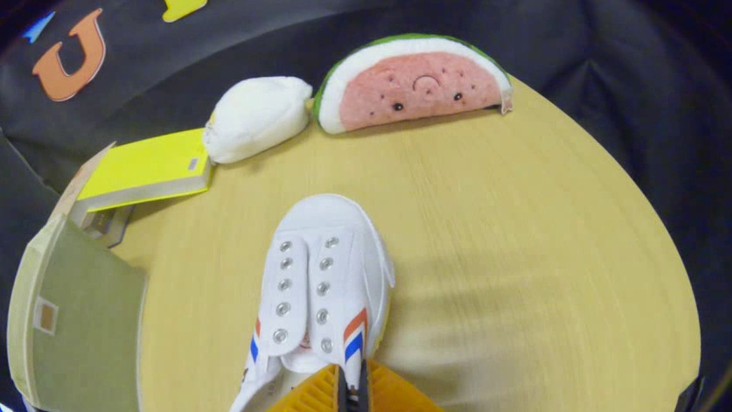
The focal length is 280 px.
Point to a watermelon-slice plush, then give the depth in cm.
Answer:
(412,84), 33.5 cm

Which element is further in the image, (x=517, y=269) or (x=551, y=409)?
(x=517, y=269)

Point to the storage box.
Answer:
[80,328]

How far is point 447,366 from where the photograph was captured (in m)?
0.175

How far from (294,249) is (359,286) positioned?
48mm

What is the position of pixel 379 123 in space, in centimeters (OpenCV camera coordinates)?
(1.9, -13.7, 39.2)

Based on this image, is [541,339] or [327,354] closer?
[327,354]

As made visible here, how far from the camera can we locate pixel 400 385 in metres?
0.100

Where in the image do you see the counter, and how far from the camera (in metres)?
(530, 275), 0.218 metres

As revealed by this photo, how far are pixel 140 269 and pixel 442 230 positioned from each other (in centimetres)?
41.8

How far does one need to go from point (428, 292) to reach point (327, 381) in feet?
0.461

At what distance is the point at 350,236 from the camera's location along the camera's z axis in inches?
6.59

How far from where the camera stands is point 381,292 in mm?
152

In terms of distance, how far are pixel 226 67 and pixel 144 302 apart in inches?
22.50

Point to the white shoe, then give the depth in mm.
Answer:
(319, 284), 147 mm

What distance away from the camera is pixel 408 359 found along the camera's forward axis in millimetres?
185

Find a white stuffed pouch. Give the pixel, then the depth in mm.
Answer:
[255, 119], 365 mm

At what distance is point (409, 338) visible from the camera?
19.9cm

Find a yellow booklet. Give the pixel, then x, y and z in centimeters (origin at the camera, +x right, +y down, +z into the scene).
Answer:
[149,169], at (-37.1, -9.3, 38.2)

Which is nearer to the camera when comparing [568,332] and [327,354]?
[327,354]

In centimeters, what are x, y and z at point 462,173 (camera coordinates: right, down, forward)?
(11.3, -4.7, 31.9)

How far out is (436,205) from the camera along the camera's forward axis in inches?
11.48

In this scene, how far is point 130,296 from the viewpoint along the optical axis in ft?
0.818
